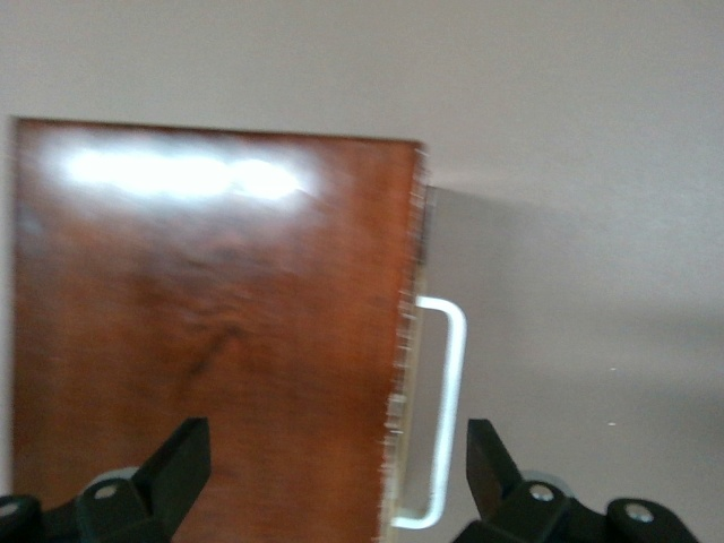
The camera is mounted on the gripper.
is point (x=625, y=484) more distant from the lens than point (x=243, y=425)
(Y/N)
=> Y
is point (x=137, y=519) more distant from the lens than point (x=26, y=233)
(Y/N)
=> N
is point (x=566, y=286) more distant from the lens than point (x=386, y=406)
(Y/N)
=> Y
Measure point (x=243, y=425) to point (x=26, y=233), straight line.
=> 18.4 centimetres
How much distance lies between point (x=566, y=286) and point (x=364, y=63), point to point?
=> 29.9 centimetres
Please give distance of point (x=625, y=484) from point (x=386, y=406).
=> 33.7 centimetres
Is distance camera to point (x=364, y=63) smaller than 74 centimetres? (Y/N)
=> Y
